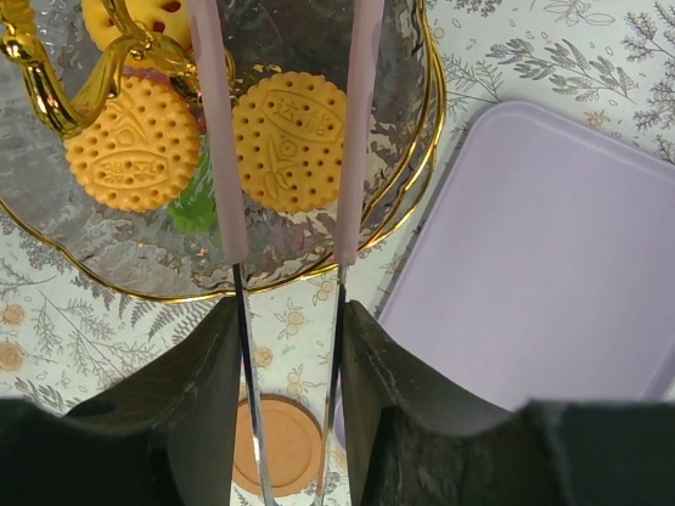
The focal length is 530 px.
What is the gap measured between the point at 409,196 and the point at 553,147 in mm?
111

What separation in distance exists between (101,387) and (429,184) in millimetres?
325

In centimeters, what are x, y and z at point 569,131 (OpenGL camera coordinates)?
(17.0, 8.9, -40.0)

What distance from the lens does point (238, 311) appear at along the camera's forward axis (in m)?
0.127

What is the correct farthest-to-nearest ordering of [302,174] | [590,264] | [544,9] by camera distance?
[590,264] > [544,9] > [302,174]

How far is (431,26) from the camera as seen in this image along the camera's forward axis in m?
0.391

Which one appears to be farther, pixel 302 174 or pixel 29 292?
pixel 29 292

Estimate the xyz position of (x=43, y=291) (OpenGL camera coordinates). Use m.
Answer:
(-0.252, -0.033, -0.430)

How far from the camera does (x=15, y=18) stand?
0.264ft

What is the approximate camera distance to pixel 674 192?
40.4cm

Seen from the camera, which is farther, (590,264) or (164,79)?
(590,264)

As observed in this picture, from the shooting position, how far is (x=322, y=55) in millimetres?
176

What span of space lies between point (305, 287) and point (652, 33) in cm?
31.3

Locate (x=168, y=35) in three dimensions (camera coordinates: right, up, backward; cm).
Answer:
(-5.5, 7.1, -16.6)

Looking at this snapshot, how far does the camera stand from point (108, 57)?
0.114 metres

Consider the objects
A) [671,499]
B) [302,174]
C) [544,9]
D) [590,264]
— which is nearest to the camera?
[671,499]

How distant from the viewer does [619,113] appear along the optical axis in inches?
15.70

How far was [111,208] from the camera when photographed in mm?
186

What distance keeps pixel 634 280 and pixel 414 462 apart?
16.65 inches

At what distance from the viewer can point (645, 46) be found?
15.40 inches

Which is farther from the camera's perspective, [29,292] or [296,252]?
[29,292]

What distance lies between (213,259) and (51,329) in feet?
1.071

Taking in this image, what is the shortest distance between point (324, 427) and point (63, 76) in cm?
34.5
